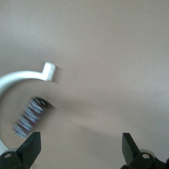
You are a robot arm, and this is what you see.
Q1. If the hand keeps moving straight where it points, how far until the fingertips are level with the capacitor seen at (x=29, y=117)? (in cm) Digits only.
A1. 4.6

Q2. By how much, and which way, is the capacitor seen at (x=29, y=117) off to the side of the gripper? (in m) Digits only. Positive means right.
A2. -0.081

